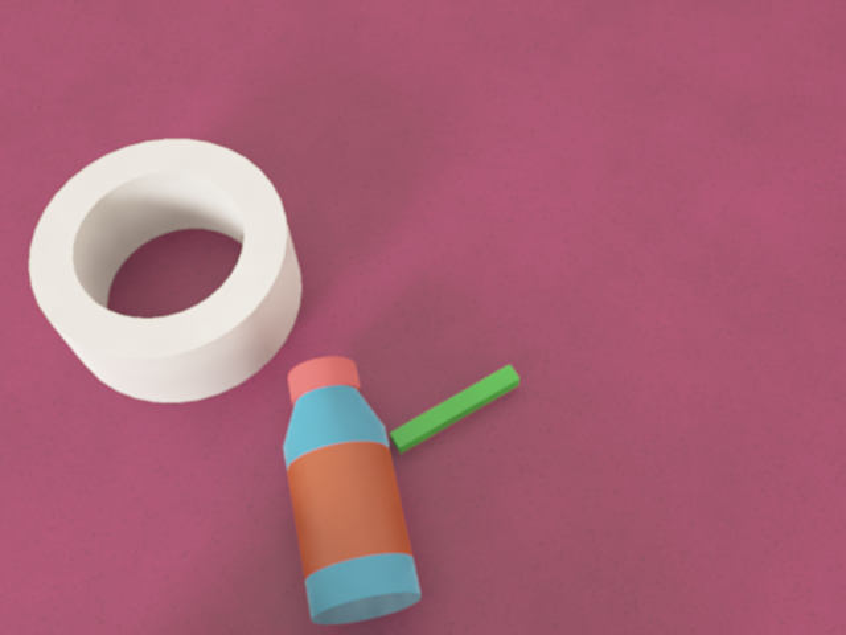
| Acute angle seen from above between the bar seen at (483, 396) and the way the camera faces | 62° |
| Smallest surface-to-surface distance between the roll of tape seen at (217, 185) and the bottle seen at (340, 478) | 2 centimetres |
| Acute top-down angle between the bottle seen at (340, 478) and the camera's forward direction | 10° |
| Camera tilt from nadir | 27° |
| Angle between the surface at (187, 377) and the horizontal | 90° |
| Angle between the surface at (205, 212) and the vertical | 0° |
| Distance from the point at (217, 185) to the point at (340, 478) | 15 centimetres |
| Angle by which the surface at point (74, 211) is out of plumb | 90° |
